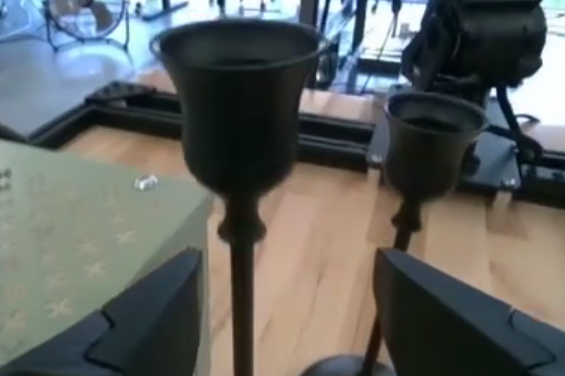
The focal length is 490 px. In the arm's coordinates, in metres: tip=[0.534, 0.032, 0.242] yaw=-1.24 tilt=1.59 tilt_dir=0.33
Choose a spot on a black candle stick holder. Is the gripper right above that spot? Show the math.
Black candle stick holder: pixel (237, 111)
Going straight down, the gripper lands at: (292, 273)
Offset right in the picture ≈ -0.013 m
Offset up in the picture ≈ -0.009 m, after correcting for the viewing angle (in raw pixels, the point is above the landing spot)
Picture right, in the arm's axes = (cos(yaw), sin(yaw)) = (cos(-1.24), sin(-1.24)) = (0.325, -0.946)
Picture up, in the arm's axes = (-sin(yaw), cos(yaw)) = (0.946, 0.325)
Move = offset right × picture right + offset up × picture up = -0.013 × (0.325, -0.946) + (-0.009) × (0.946, 0.325) = (-0.013, 0.009) m
Goal = tip + move = (0.534, 0.032) + (-0.013, 0.009) = (0.521, 0.041) m
Length of the move = √((-0.013)² + 0.009²) = 0.016 m
Lined up (within 0.02 m)? 0.016 < 0.02, so yes
